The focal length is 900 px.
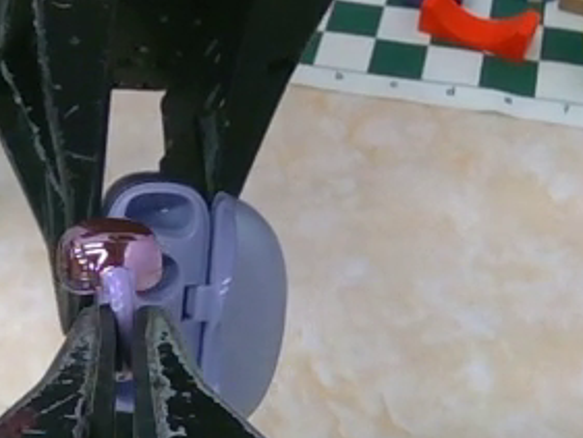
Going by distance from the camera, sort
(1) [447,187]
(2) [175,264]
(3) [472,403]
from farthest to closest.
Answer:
1. (1) [447,187]
2. (3) [472,403]
3. (2) [175,264]

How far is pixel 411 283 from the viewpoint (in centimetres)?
53.2

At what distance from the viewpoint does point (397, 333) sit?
51.1 centimetres

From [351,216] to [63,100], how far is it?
36.0 centimetres

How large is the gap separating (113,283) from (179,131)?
0.407 ft

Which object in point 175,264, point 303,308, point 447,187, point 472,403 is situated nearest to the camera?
point 175,264

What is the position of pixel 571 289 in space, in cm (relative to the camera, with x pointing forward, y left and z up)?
(53.2, -15.4, -3.9)

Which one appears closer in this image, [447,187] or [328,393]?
[328,393]

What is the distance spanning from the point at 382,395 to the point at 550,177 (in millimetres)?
187

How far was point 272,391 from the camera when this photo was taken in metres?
0.49

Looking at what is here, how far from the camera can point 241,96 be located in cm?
23.1

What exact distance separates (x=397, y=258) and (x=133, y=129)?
196mm

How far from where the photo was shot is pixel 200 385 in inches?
4.23

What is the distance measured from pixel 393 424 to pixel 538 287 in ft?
0.40

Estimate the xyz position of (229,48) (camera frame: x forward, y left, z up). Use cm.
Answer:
(23.1, 1.7, 4.4)

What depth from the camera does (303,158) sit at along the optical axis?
589 mm

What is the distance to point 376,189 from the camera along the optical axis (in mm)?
574

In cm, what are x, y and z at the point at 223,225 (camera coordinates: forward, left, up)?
(22.2, 1.8, -0.2)

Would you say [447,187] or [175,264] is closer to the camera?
[175,264]

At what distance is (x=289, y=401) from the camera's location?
19.03 inches

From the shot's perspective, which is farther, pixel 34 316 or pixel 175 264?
pixel 34 316

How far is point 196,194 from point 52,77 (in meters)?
0.05

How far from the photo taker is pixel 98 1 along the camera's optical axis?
20.2cm
